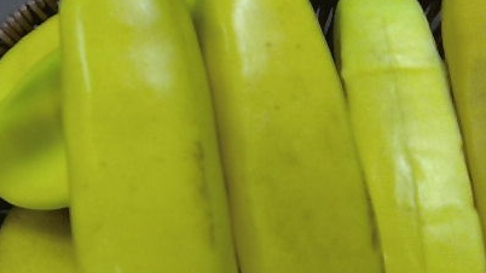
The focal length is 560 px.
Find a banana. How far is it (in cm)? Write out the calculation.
Pixel: (150, 225)
Edges: (70, 201), (221, 179)
Size in the image = sqrt((221 - 70)^2 + (201 - 179)^2) = 153 px
Actual size: about 3.8 cm
Distance = focal length * actual size / size in the image = 560 * 3.8 / 153 = 13.9 cm
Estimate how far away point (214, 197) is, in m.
0.136
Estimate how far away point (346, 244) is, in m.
0.142
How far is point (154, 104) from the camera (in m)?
0.133
